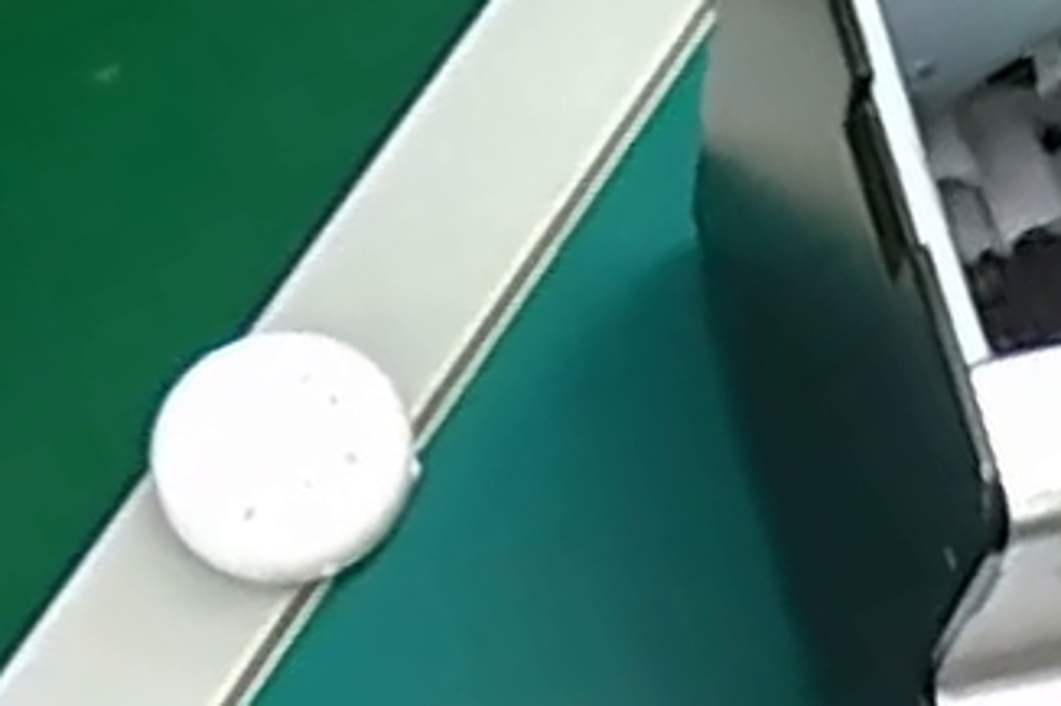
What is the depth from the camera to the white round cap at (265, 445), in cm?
40.1
